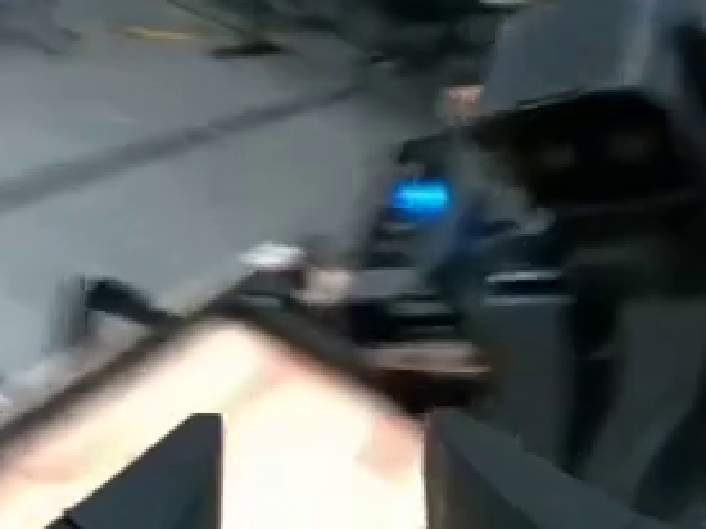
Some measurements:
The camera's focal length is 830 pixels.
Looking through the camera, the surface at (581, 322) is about 0.21 m away.
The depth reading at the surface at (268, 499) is 0.61 m.
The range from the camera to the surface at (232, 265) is 2.67 m.
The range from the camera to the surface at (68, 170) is 2.89 m.
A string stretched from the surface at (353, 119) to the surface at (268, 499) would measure 3.93 m.
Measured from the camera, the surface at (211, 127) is 3.71 m away.
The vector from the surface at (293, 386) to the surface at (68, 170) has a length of 2.39 m.
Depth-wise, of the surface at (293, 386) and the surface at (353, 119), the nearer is the surface at (293, 386).
